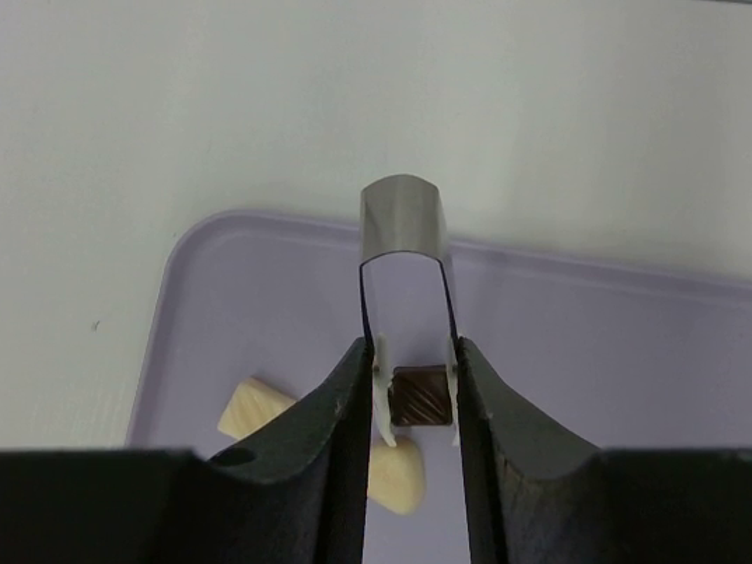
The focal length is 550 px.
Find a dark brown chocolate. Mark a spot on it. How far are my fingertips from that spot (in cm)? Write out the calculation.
Where the fingertips would meet: pixel (414, 354), depth ≈ 14.9 cm
Dark brown chocolate: pixel (419, 389), depth ≈ 14.3 cm
Forward = object depth − fingertip depth = 14.3 − 14.9 = -0.6 cm
Right of the fingertips ≈ 0.1 cm
Down from the fingertips ≈ 0.8 cm
Distance = √(forward² + right² + down²) = √((-0.6)² + 0.1² + 0.8²) = 1.0 cm
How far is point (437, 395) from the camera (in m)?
0.14
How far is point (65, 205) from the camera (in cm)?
27.7
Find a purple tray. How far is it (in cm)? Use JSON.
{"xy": [640, 357], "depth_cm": 24.8}
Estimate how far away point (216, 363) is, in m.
0.26
